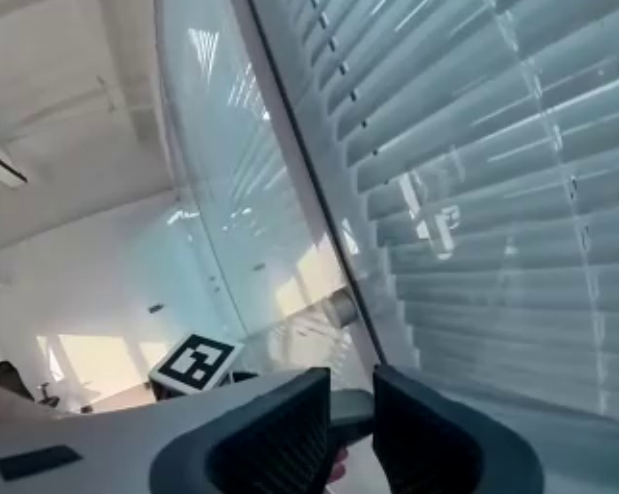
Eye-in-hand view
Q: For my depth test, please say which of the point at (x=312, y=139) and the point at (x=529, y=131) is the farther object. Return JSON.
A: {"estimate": "point at (x=312, y=139)"}
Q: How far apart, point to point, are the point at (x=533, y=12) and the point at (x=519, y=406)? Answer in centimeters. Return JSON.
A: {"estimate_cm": 20.8}
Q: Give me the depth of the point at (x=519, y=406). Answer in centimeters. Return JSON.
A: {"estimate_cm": 13.9}
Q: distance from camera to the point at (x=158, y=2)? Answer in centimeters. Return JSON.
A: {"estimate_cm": 94.3}
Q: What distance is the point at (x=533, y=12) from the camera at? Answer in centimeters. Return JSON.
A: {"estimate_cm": 6.9}
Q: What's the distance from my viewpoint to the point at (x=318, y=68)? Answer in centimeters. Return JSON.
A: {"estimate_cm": 20.4}
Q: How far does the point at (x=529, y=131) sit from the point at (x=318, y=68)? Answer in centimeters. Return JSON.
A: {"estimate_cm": 16.9}
